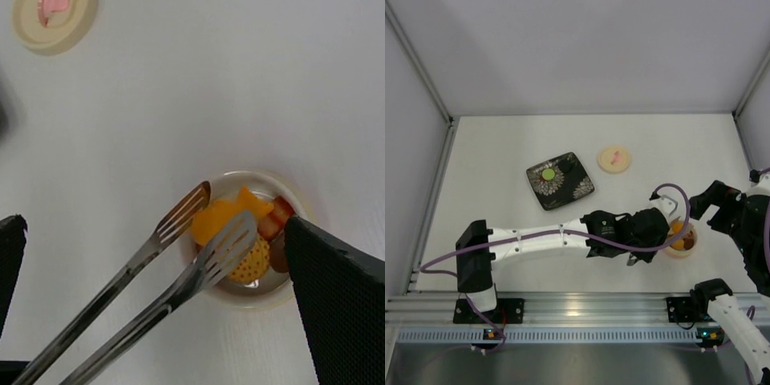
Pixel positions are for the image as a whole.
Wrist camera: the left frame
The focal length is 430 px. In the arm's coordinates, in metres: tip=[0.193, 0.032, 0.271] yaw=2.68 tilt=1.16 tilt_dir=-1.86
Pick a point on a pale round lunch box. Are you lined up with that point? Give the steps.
Pale round lunch box: pixel (255, 296)
Spot straight below the gripper: (235, 245)
Error right in the image ≈ -0.004 m
Error up in the image ≈ -0.037 m
Image right, in the arm's axes = (cos(yaw), sin(yaw)) = (cos(2.68), sin(2.68)) = (-0.895, 0.445)
Image up, in the arm's axes = (-sin(yaw), cos(yaw)) = (-0.445, -0.895)
Move = error right · image right + error up · image up = -0.004 · (-0.895, 0.445) + (-0.037) · (-0.445, -0.895) = (0.020, 0.031) m
Goal = tip + move = (0.193, 0.032) + (0.020, 0.031) = (0.213, 0.063) m
Length of the move = √(0.020² + 0.031²) = 0.037 m
Lined up (within 0.02 m)? 0.037 ≥ 0.02, so no
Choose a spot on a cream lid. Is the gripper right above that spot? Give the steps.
Cream lid: pixel (53, 5)
Spot straight below the gripper: (235, 245)
Error right in the image ≈ -0.227 m
Error up in the image ≈ 0.292 m
Image right, in the arm's axes = (cos(yaw), sin(yaw)) = (cos(2.68), sin(2.68)) = (-0.895, 0.445)
Image up, in the arm's axes = (-sin(yaw), cos(yaw)) = (-0.445, -0.895)
Move = error right · image right + error up · image up = -0.227 · (-0.895, 0.445) + 0.292 · (-0.445, -0.895) = (0.073, -0.362) m
Goal = tip + move = (0.193, 0.032) + (0.073, -0.362) = (0.266, -0.330) m
Length of the move = √(0.073² + (-0.362)²) = 0.369 m
Lined up (within 0.02 m)? 0.369 ≥ 0.02, so no
